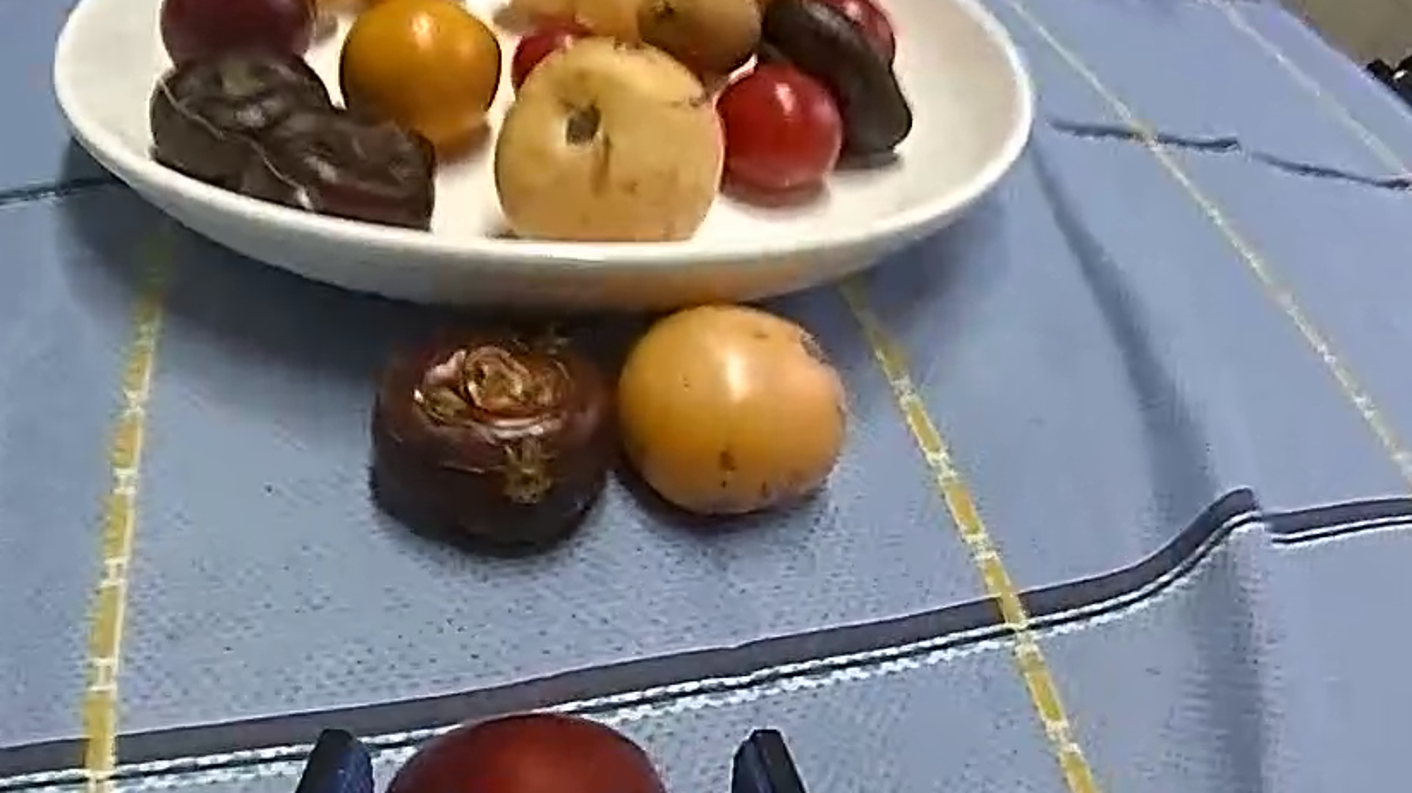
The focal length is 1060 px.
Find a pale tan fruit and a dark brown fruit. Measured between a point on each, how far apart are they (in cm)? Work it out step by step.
Pale tan fruit: pixel (612, 139), depth ≈ 18.9 cm
Dark brown fruit: pixel (486, 433), depth ≈ 17.1 cm
Offset across the image ≈ 6.0 cm
Depth offset = 18.9 - 17.1 = 1.8 cm
Total distance = √(offset across the image² + depth offset²) = √(6.0² + 1.8²) = 6.3 cm
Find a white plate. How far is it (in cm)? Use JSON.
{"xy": [964, 78], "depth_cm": 26.3}
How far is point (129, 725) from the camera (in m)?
0.15
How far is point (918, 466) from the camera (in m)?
0.20
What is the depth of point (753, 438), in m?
0.17
